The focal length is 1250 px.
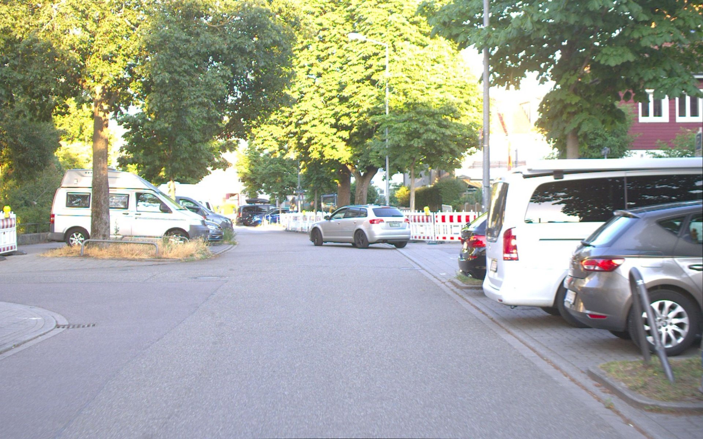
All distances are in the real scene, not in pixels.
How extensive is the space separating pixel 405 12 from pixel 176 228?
2996cm

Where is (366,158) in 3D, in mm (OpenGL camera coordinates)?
(955, 3070, -68890)

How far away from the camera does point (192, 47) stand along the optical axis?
3107 centimetres

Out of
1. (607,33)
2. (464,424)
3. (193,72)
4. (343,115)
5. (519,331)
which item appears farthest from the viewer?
(343,115)

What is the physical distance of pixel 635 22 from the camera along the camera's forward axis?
21.1 meters

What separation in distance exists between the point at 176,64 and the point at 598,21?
1378 centimetres

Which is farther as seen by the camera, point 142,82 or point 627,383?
point 142,82

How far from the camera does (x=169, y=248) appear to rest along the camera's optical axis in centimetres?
3383

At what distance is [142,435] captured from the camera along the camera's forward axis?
8278 mm

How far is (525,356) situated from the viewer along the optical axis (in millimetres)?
12495

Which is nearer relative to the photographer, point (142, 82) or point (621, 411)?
point (621, 411)

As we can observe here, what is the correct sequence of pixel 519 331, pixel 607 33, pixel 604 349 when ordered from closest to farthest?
1. pixel 604 349
2. pixel 519 331
3. pixel 607 33

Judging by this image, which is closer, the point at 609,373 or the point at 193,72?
the point at 609,373

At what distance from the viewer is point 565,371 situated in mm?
11325

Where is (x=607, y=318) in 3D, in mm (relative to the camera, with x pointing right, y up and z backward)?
(2417, -963, -11709)

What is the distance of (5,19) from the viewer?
31551mm

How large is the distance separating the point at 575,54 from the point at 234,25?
1367cm

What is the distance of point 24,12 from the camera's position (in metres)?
32.0

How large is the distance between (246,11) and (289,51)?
483 cm

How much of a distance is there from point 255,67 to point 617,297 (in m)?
22.1

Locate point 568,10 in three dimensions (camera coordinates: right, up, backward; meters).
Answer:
(3.52, 3.25, -20.10)

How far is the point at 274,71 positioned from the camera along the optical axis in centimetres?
3758

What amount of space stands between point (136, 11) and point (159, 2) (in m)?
1.44
